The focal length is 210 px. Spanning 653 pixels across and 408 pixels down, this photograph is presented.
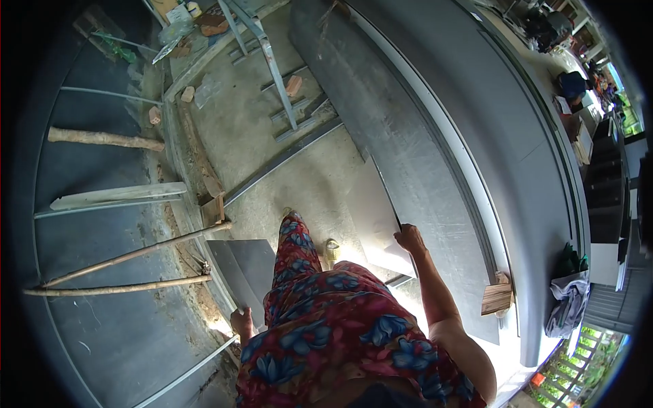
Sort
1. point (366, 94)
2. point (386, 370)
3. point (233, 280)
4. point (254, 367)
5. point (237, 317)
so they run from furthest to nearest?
point (366, 94) > point (233, 280) > point (237, 317) > point (254, 367) > point (386, 370)

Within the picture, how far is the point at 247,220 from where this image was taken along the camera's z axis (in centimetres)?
125.0

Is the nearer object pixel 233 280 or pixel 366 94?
pixel 233 280

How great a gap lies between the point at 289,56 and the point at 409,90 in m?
1.023

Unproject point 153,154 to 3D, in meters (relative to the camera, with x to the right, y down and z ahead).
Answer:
(-1.518, -0.429, 1.246)

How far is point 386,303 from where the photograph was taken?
0.872 feet

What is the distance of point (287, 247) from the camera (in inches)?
24.09

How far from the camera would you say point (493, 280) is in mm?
660

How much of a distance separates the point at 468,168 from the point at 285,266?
2.346 feet

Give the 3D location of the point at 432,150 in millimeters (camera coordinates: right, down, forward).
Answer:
(390, -215, 741)

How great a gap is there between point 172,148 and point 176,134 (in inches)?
6.21

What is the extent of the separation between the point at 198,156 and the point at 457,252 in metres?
1.601

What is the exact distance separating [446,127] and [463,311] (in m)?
0.956

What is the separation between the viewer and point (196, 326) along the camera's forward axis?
1.034 m

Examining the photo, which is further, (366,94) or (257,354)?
(366,94)

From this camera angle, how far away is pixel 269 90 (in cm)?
124.2

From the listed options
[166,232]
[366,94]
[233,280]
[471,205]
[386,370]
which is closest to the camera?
[386,370]

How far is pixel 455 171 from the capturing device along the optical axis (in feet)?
2.291

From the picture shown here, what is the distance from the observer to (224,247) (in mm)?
678

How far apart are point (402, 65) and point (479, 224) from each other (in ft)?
2.287

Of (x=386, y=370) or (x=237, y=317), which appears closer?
(x=386, y=370)

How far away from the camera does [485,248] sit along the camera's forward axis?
26.62 inches

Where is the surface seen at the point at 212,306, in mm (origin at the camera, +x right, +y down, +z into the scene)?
(-893, 751, 1232)
